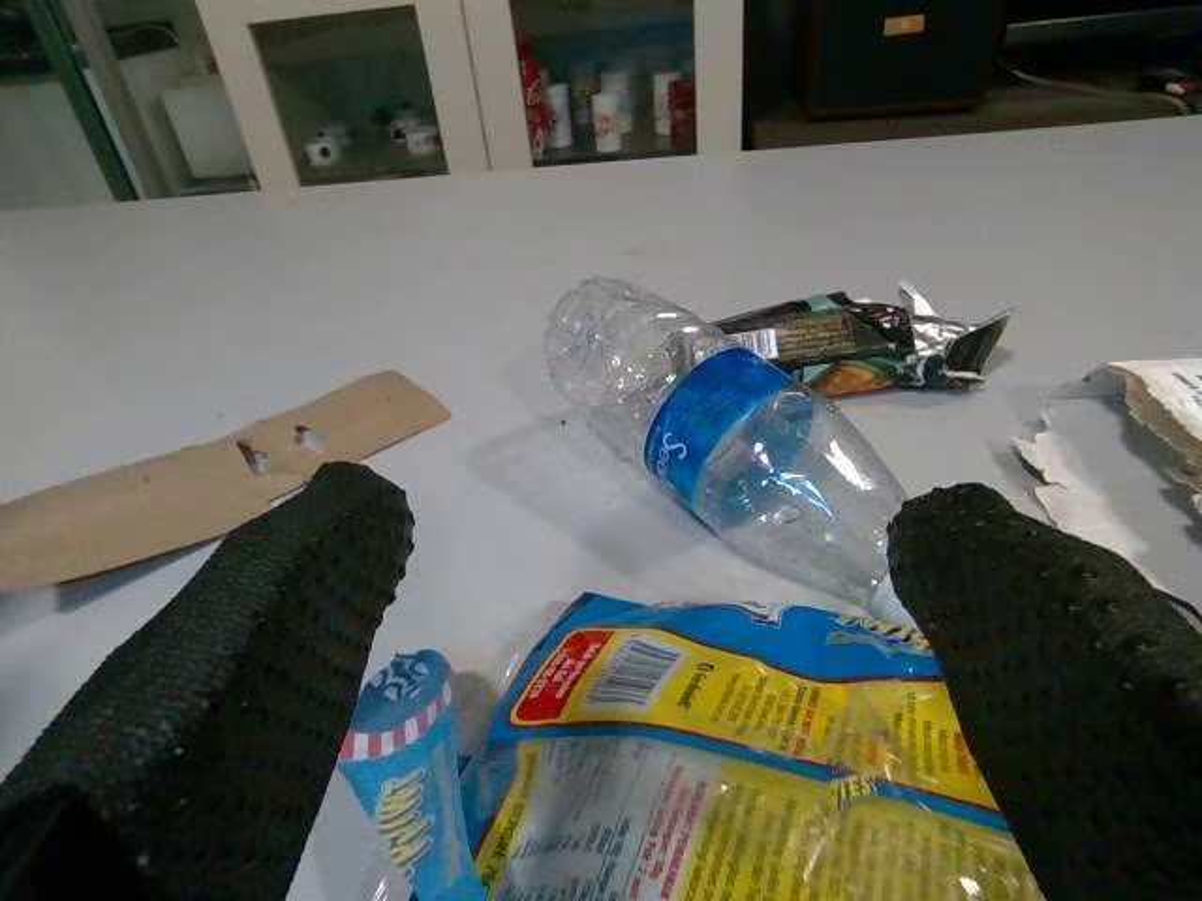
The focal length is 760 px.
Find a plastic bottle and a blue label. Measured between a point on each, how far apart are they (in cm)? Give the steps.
Plastic bottle: at (757, 451), depth ≈ 21.1 cm
Blue label: at (733, 383), depth ≈ 21.4 cm
Gap in the image plane ≈ 2.0 cm
Depth gap = 21.4 - 21.1 = 0.3 cm
Total distance = √(gap in the image plane² + depth gap²) = √(2.0² + 0.3²) = 2.0 cm
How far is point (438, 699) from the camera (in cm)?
17.0
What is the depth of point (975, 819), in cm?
12.0
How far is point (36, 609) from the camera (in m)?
0.236
